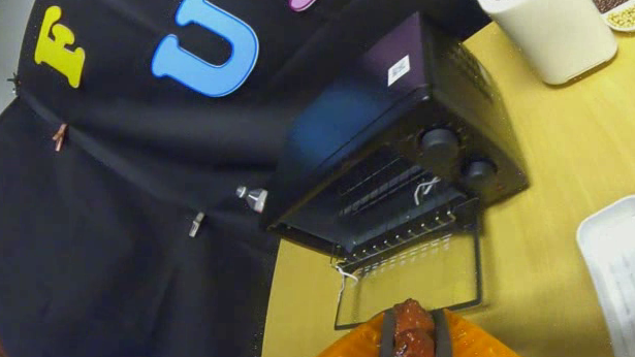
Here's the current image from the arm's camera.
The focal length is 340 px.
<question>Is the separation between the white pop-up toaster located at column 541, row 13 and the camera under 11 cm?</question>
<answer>No.</answer>
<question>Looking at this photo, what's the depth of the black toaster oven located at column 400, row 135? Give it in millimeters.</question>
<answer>291</answer>
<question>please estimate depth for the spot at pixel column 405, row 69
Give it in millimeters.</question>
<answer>317</answer>
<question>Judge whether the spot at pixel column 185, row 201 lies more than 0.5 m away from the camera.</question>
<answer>Yes.</answer>
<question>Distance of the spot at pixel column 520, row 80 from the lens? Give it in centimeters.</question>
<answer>41.4</answer>
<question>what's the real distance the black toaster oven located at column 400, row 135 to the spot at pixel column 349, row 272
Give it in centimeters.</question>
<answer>31.8</answer>
